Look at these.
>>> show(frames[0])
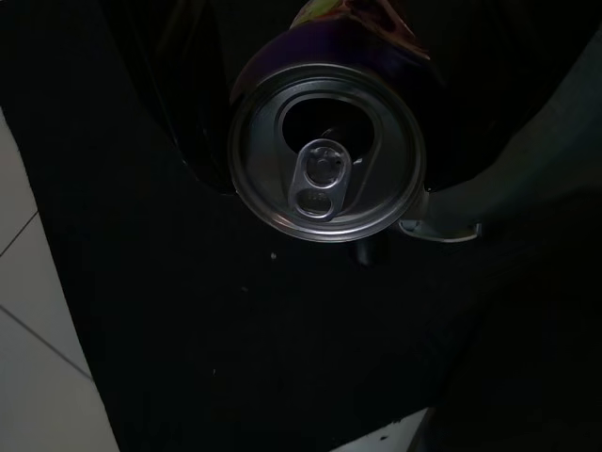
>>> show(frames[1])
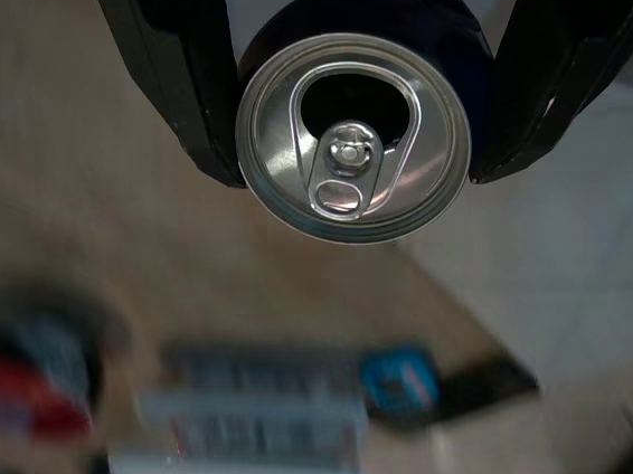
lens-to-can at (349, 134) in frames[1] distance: 8.3 cm
